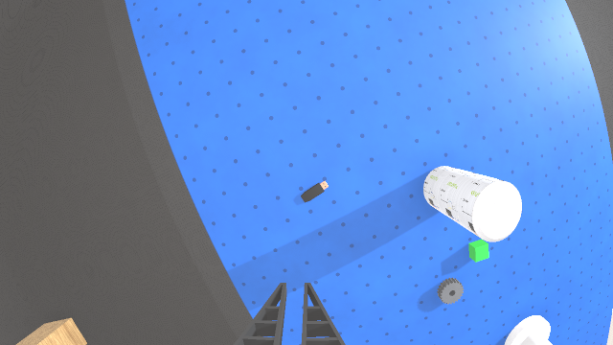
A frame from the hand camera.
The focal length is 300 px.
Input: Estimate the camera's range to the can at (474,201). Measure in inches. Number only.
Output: 8.7
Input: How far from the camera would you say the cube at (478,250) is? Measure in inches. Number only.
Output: 13.2
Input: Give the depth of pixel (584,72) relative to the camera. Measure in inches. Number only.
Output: 12.5
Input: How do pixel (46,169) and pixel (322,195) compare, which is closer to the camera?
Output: pixel (322,195)
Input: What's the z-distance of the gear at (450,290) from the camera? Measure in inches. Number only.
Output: 13.7
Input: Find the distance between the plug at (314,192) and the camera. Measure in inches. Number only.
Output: 13.8
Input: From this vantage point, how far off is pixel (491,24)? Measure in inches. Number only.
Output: 12.6
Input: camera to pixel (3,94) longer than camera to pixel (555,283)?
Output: yep
